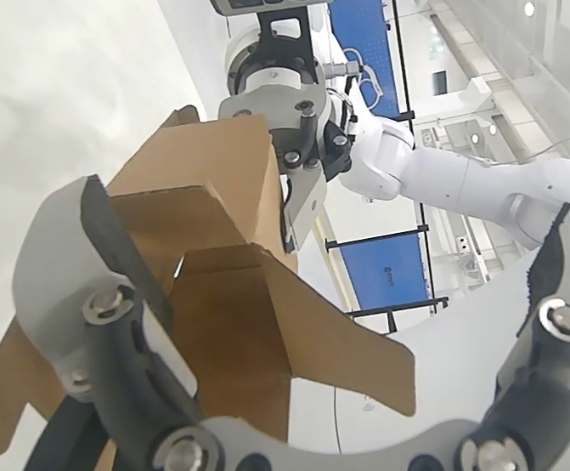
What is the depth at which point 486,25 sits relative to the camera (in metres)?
5.945

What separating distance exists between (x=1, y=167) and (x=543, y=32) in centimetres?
655.7

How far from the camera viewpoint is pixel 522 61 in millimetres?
5438

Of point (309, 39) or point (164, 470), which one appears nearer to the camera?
point (164, 470)

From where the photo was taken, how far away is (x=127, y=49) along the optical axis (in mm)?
529

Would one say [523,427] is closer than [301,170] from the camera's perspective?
Yes

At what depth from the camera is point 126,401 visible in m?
0.070

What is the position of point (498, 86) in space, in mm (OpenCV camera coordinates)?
(3311, -2310, 5742)

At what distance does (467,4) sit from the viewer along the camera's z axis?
6.232 m

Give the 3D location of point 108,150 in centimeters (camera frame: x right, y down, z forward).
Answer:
(-19.7, -9.5, 47.5)

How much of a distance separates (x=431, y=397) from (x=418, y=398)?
15mm

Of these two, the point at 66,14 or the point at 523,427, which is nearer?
the point at 523,427

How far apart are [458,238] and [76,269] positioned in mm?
5681

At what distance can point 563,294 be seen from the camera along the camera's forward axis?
3.29 inches

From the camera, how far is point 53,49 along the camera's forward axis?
1.330ft

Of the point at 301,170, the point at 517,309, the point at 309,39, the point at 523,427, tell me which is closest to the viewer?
the point at 523,427

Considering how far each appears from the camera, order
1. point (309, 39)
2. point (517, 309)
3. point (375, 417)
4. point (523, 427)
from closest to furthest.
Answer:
point (523, 427), point (309, 39), point (517, 309), point (375, 417)

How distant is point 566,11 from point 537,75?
0.978 metres

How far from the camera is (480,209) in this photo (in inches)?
22.54

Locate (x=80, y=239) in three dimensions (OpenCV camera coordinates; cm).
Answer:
(-4.2, 0.1, 8.9)

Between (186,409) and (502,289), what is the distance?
43.3cm

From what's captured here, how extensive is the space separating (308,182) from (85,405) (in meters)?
0.153

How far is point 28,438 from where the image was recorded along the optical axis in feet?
1.116
